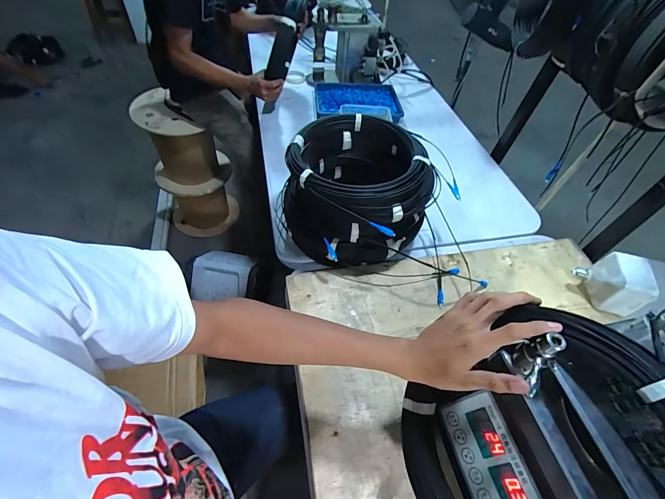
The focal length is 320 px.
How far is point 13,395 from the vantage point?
18.5 cm

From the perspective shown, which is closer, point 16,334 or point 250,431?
point 16,334

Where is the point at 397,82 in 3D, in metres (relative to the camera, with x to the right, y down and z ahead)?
(0.284, -0.725, 1.412)

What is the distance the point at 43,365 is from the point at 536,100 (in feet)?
4.07

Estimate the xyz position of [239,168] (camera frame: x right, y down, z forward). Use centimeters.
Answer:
(-48.7, -42.1, 168.8)

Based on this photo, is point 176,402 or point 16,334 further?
point 176,402

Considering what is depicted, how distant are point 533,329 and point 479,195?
715 mm

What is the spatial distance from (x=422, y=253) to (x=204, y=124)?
1033mm

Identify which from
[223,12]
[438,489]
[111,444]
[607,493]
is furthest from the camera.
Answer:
[223,12]

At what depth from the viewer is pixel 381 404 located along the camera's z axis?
571 mm

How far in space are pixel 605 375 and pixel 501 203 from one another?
2.333 ft

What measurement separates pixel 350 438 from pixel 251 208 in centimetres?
149.9

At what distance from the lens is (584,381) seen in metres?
0.35

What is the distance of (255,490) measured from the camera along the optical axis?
1042mm

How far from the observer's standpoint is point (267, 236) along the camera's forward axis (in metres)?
1.92

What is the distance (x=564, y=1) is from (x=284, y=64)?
3.001 ft

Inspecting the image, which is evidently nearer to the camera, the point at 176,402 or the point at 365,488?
the point at 365,488

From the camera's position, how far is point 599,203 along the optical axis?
1277 mm

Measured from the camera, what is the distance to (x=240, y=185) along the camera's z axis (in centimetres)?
177.0

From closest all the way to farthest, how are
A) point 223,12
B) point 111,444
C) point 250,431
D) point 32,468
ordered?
point 32,468 < point 111,444 < point 250,431 < point 223,12

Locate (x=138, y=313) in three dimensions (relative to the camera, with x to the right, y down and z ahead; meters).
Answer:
(-0.171, 0.056, 0.286)

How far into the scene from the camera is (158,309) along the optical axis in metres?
0.32

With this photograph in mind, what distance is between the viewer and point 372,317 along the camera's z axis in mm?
677
